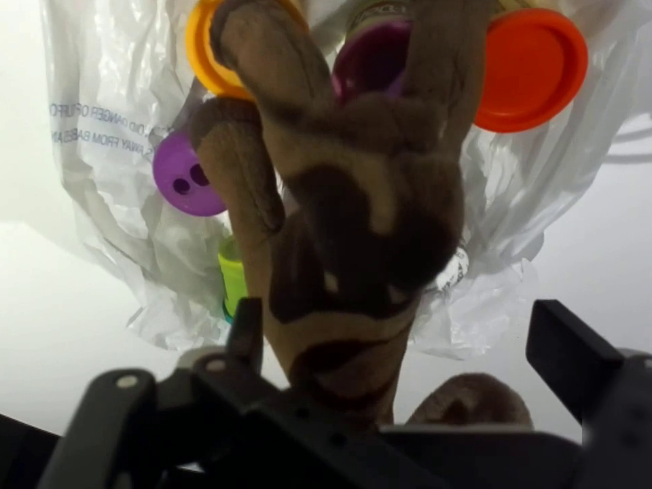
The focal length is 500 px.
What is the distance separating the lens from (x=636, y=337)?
438 millimetres

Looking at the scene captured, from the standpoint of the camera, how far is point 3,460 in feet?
4.069

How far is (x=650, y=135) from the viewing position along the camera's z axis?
0.963 ft

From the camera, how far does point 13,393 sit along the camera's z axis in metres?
0.534

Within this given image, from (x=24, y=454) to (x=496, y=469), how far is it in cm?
155.9

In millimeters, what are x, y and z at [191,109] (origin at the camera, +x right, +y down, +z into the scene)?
(-69, -69, 253)

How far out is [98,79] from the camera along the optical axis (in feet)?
0.704

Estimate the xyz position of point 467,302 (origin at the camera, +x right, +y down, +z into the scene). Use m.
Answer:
(0.088, 0.036, 0.316)

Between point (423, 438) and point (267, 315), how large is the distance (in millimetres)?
88

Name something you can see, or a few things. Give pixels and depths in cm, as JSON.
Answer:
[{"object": "purple ball", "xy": [185, 177], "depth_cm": 23.6}, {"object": "purple-lidded tub", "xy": [373, 57], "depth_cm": 19.6}, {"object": "red-orange lid", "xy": [530, 72], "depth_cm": 20.6}]

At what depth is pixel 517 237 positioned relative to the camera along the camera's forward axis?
287 mm

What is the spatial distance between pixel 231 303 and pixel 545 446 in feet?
0.867

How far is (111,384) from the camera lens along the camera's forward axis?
0.338ft

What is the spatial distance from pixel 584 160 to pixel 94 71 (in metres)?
0.237

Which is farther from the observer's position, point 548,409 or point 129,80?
point 548,409

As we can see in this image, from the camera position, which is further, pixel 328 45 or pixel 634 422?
pixel 328 45

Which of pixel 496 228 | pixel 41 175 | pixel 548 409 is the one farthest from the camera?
pixel 548 409

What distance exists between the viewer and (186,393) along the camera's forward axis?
11.1cm
